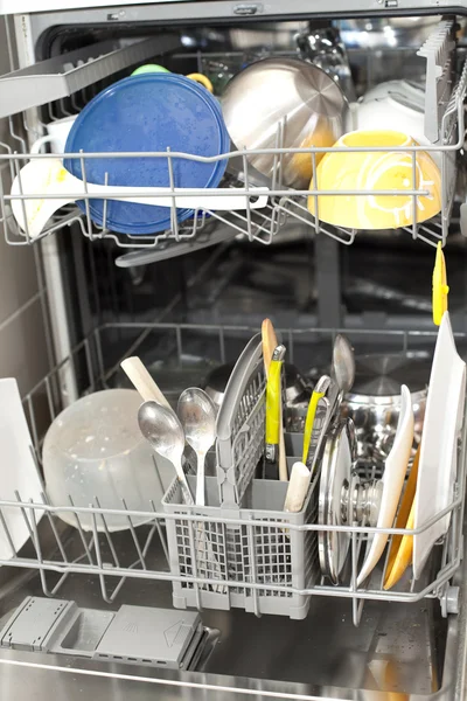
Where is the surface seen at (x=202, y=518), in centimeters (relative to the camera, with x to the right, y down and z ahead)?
(-3, 16, 86)

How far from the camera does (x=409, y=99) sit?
108 centimetres

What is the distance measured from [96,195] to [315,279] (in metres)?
0.71

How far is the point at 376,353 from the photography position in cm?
146

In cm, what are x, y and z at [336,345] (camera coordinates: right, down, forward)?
(12, -1, 110)

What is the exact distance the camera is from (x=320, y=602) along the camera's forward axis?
1063 mm

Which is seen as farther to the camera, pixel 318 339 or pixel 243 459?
pixel 318 339

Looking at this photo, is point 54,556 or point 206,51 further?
point 206,51

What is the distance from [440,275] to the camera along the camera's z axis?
33.5 inches

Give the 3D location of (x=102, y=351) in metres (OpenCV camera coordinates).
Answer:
(-0.20, 0.00, 1.43)

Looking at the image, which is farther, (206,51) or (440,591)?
(206,51)

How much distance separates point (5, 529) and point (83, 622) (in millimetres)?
135

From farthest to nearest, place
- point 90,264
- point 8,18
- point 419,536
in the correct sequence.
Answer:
point 90,264, point 8,18, point 419,536

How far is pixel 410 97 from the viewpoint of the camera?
109 centimetres

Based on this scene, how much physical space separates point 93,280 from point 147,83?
1.46 ft

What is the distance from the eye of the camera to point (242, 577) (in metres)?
0.95

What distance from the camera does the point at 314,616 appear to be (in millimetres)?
1038

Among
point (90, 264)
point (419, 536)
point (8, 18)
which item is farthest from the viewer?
point (90, 264)

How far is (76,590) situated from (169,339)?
542 millimetres

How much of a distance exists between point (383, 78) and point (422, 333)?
0.37 m

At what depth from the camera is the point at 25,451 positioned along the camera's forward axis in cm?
113

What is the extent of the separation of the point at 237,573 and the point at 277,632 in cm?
12

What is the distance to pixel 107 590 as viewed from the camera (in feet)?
3.64
